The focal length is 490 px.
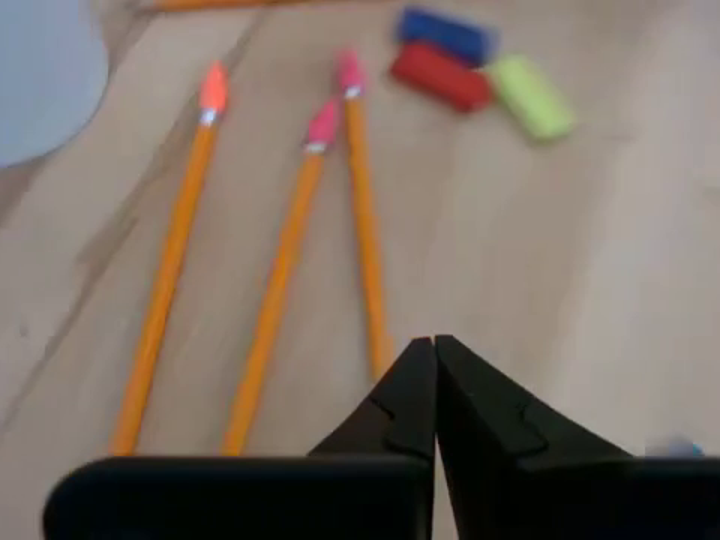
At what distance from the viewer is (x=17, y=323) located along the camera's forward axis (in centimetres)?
19.1

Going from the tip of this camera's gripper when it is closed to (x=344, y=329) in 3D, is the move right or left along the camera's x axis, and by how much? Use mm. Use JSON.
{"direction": "left", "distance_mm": 22}

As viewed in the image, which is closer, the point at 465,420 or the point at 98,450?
the point at 465,420

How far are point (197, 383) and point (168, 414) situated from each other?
0.015 metres

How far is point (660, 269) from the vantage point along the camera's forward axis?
0.215 metres

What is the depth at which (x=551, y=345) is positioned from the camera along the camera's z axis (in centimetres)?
20.1

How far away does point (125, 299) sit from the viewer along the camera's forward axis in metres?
0.196

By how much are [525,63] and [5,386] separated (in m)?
0.269

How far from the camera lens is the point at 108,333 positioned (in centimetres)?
19.2

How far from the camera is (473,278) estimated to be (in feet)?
0.682

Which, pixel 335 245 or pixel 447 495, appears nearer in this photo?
pixel 447 495

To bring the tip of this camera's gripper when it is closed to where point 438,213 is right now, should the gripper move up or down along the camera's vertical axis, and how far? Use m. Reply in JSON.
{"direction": "up", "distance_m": 0.044}

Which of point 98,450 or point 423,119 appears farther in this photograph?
point 423,119

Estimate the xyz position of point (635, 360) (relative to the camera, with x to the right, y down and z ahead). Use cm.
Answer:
(11.8, 3.9, 20.1)

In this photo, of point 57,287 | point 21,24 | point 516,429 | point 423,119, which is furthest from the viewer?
point 423,119

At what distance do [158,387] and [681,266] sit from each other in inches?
9.12

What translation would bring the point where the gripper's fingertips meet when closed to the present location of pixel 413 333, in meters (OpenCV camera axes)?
(0.006, 0.007, 0.091)

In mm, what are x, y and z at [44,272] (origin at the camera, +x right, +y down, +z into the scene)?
(-125, 1, 197)

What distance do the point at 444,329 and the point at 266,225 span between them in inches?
3.43

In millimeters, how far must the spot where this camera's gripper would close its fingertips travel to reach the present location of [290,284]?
105

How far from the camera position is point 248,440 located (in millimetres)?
183

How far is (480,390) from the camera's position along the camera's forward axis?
0.076m

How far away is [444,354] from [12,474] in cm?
17.2

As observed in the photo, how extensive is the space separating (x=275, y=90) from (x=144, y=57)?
62 mm

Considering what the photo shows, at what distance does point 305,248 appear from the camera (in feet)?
0.680

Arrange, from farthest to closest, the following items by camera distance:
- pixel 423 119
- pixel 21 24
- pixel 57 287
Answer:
pixel 423 119
pixel 57 287
pixel 21 24

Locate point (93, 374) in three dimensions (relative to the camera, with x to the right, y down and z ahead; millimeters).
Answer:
(-101, 40, 187)
